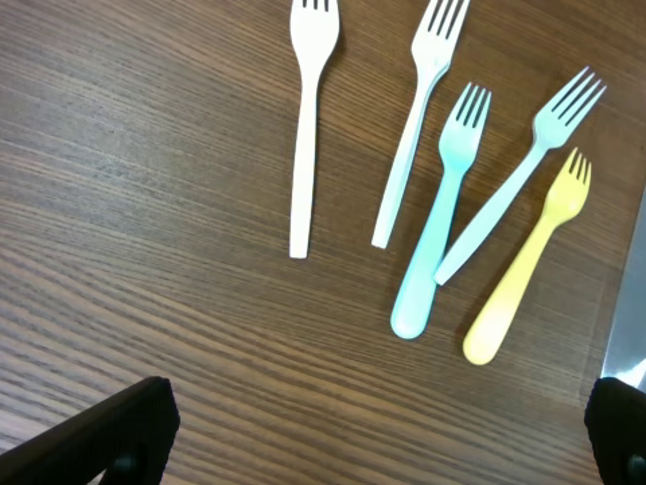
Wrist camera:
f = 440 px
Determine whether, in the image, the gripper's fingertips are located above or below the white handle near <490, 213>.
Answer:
Below
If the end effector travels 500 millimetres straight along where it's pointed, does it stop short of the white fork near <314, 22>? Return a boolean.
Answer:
False
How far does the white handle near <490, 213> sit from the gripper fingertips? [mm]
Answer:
196
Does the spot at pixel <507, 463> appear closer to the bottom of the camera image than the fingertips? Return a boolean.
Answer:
True
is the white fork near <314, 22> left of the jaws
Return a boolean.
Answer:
True
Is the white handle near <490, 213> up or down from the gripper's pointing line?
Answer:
down
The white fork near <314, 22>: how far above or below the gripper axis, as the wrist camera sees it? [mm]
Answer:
up by 76
